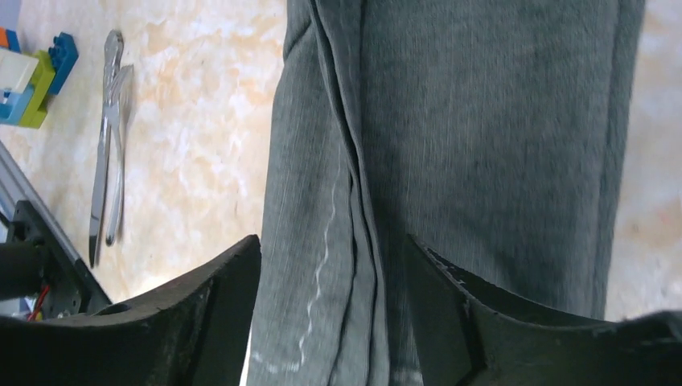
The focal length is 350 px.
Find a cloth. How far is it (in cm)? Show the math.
Location: (453, 100)
Endpoints: (268, 175), (615, 208)
Apparent size = √((615 − 268)² + (208 − 175)²) = 349 px
Real size ≈ 16.4 cm
Distance from the camera = focal length × real size ÷ apparent size = 350 × 16.4 ÷ 349 = 16.4 cm
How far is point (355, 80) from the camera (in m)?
0.175
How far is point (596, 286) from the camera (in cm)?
13.5
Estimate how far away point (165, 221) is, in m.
0.285
